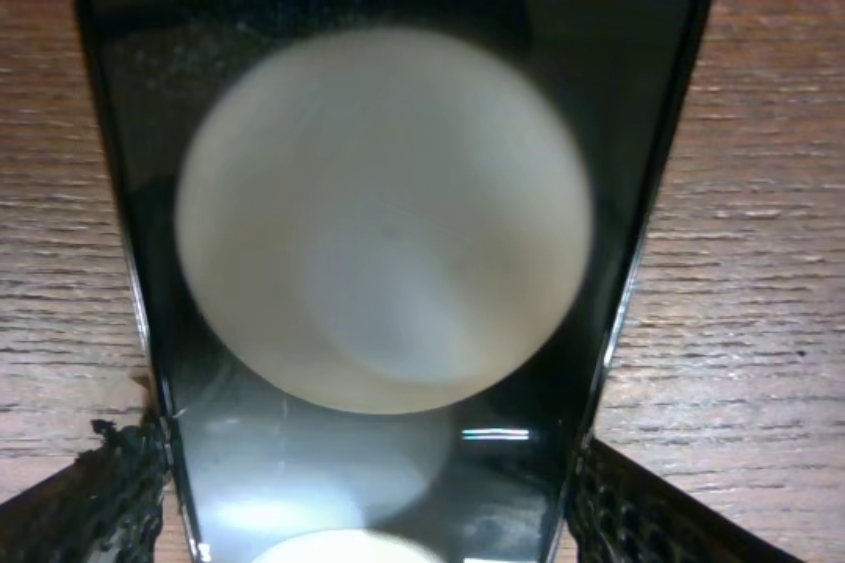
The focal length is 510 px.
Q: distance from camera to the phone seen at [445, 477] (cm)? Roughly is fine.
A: The z-distance from the camera to the phone seen at [445, 477] is 9 cm.
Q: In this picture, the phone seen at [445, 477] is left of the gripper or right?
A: For alignment with the phone seen at [445, 477], the direction of travel is right.
